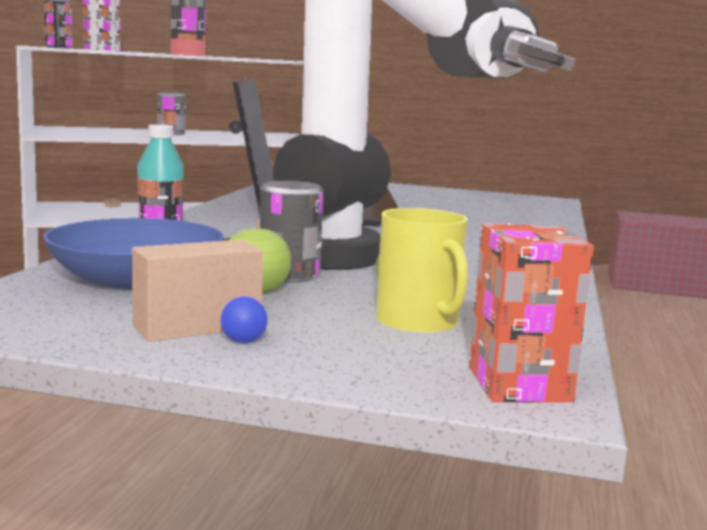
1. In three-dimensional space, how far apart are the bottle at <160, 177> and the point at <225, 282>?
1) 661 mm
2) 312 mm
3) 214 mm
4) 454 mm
2)
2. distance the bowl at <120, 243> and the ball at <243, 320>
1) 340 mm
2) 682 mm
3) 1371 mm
1)
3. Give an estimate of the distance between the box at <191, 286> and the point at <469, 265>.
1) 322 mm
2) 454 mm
2)
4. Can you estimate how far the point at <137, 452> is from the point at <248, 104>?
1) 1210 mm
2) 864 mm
2)
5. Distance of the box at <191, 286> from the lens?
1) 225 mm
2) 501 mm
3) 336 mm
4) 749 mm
4)
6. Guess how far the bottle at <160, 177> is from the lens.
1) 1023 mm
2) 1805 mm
1)
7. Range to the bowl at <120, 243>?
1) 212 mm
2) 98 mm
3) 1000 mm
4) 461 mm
3)
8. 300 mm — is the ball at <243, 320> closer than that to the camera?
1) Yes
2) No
2)
